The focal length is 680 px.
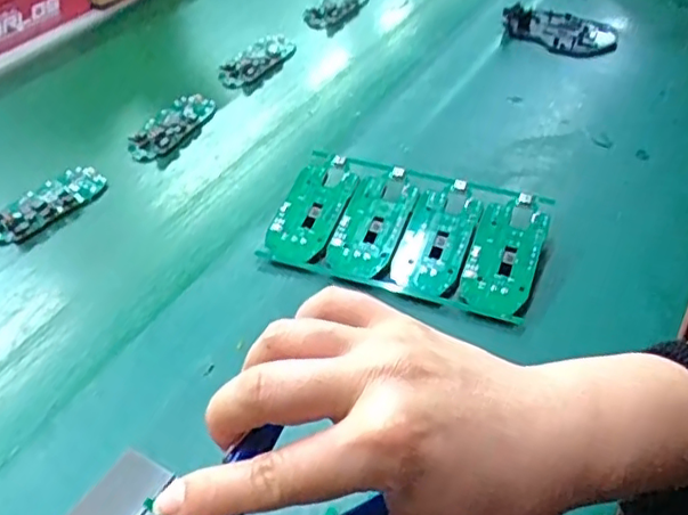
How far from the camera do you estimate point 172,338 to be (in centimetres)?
44.4

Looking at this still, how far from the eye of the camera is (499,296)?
44.1 cm

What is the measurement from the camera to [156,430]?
0.388m

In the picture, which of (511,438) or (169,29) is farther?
(169,29)

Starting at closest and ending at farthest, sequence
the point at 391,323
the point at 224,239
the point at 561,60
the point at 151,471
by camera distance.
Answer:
the point at 391,323, the point at 151,471, the point at 224,239, the point at 561,60

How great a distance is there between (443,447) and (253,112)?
0.483m

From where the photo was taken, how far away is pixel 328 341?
23.3cm

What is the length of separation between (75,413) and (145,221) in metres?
0.179

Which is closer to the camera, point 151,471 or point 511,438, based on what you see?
point 511,438

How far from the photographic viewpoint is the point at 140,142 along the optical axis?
0.589 meters

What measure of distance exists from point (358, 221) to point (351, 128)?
134 millimetres

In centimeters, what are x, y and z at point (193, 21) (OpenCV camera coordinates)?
(-17.4, -27.3, 78.6)

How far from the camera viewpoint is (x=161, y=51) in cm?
77.2

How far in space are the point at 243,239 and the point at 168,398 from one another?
5.53 inches

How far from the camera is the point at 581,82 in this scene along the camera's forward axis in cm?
62.8

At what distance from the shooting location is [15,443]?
39.2 centimetres

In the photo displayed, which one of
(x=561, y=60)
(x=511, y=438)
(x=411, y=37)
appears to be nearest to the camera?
(x=511, y=438)

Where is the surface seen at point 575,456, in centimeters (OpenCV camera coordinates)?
(7.7, 6.6, 22.2)

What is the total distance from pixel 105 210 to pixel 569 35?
0.464 m

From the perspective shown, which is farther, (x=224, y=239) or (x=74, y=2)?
(x=74, y=2)

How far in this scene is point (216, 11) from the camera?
79.3 centimetres

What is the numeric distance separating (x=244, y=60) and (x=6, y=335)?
34.9 cm

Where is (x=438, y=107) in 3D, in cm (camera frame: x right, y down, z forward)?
(8.7, -13.7, 61.5)
